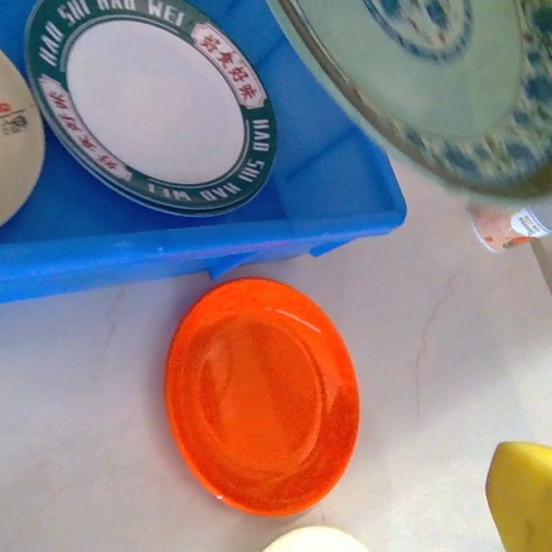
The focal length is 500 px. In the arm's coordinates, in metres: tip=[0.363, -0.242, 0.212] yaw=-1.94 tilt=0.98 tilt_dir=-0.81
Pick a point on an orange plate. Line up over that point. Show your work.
Orange plate: pixel (261, 395)
Spot straight below the gripper: (26, 486)
Error right in the picture ~ 0.140 m
Error up in the picture ~ 0.057 m
Picture right, in the arm's axes = (cos(yaw), sin(yaw)) = (cos(-1.94), sin(-1.94)) = (-0.361, -0.933)
Picture up, in the arm's axes = (-sin(yaw), cos(yaw)) = (0.933, -0.361)
Move = error right * picture right + error up * picture up = 0.140 * (-0.361, -0.933) + 0.057 * (0.933, -0.361) = (0.003, -0.151) m
Goal = tip + move = (0.363, -0.242) + (0.003, -0.151) = (0.366, -0.393) m
Length of the move = sqrt(0.003**2 + (-0.151)**2) = 0.151 m
Lined up to begin with (within 0.02 m)? 0.151 >= 0.02, so no
